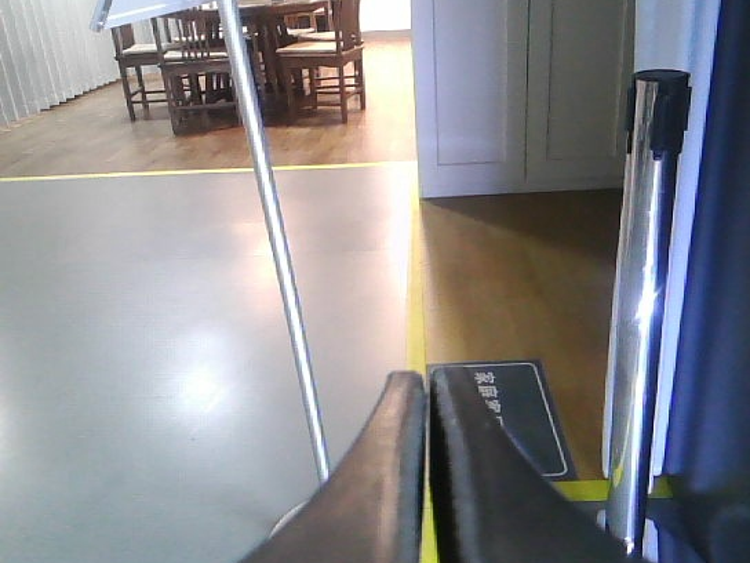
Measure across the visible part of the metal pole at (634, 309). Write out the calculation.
Physical span: about 7.0 cm
Edge pixels: (613, 308), (662, 312)
Span in pixels = sqrt((662 - 613)^2 + (312 - 308)^2) = 49 px
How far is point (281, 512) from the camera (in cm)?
136.2
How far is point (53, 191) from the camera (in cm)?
346.2
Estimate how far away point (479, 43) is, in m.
2.74
